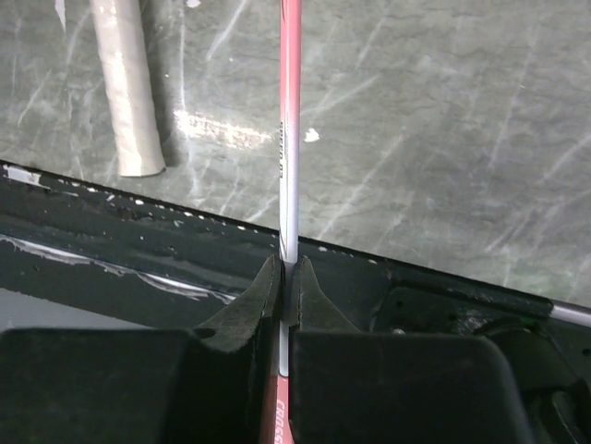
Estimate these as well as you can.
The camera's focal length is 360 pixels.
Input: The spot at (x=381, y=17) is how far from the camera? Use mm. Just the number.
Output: 208
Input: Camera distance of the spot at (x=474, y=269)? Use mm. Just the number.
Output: 260
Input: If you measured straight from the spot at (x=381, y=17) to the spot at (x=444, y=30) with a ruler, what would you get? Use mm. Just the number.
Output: 37
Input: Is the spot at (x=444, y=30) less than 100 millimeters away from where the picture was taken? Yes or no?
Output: no
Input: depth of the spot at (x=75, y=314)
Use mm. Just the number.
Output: 320
